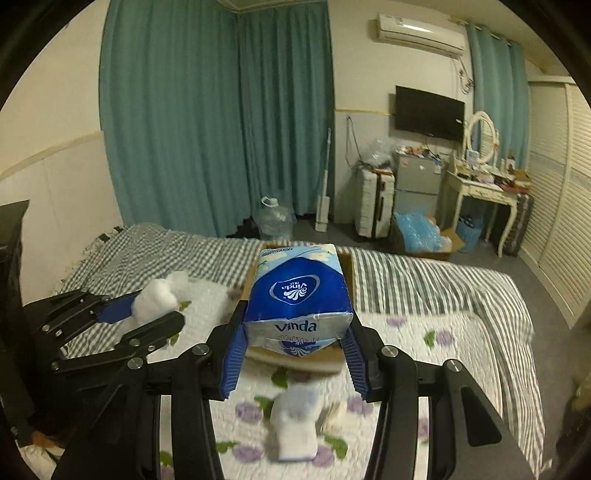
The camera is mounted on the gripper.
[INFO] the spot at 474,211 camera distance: 1.7 m
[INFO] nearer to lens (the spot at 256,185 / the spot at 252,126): the spot at 252,126
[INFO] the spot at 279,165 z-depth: 2.2 m
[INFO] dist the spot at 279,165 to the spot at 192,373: 2.3 m
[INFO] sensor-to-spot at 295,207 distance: 2.4 m
